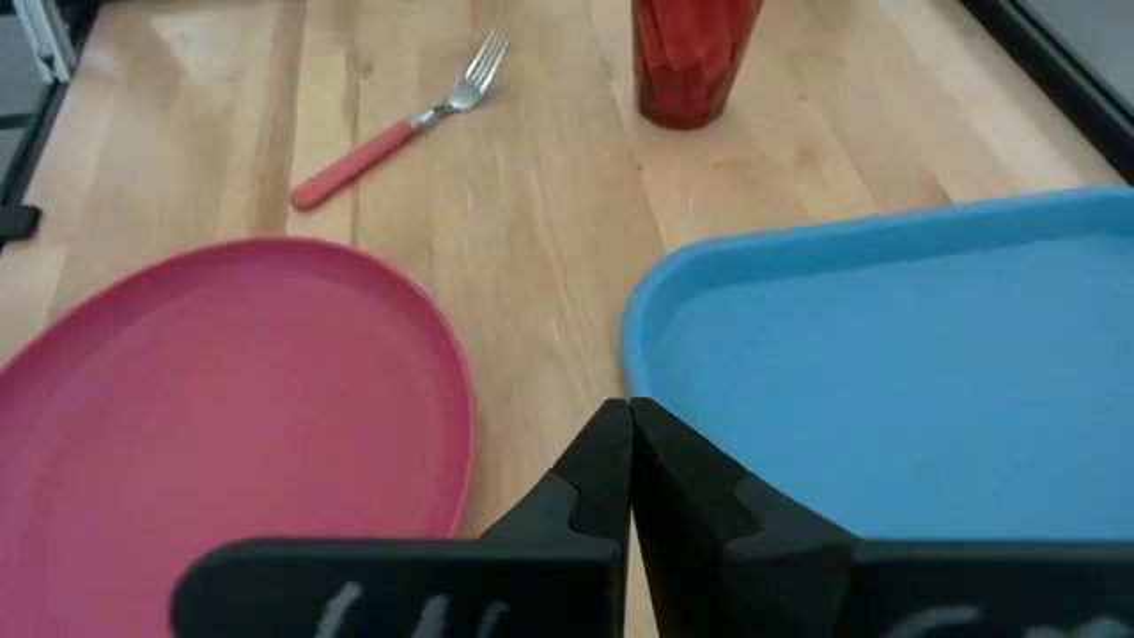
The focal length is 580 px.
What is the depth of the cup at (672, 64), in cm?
36.2
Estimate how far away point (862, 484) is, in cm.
26.8
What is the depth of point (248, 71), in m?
0.441
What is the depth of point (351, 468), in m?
0.280
